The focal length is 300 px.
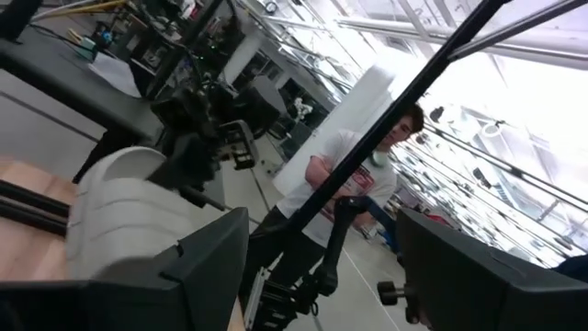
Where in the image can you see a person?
(354, 179)

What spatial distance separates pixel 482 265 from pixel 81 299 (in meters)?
0.07

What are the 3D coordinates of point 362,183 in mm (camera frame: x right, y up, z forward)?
(307, -71, 1394)

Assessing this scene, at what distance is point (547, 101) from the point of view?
3.21 metres

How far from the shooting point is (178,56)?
80.0cm

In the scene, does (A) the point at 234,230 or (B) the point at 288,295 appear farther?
(B) the point at 288,295

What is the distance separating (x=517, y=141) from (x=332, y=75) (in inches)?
114.83

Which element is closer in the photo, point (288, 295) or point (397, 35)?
point (288, 295)

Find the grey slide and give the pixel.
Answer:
(124, 211)

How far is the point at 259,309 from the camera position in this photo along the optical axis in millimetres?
865

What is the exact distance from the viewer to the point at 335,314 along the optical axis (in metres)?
2.86

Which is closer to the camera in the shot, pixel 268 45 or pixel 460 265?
pixel 460 265

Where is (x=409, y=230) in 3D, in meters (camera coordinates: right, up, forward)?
(0.036, -0.020, 0.095)

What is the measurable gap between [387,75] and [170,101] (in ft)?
13.92

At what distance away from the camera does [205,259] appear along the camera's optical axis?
68 mm

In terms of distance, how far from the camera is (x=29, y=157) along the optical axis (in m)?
1.78

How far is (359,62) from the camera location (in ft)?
15.99

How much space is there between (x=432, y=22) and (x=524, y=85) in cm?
126.1

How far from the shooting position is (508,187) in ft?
14.21
